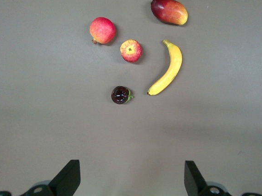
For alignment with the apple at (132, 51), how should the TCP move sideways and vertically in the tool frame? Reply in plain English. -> 2.5 cm to the left and 18.6 cm up to line up with the apple at (132, 51).
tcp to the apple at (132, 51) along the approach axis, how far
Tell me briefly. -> Roughly 40.0 cm ahead of the tips.
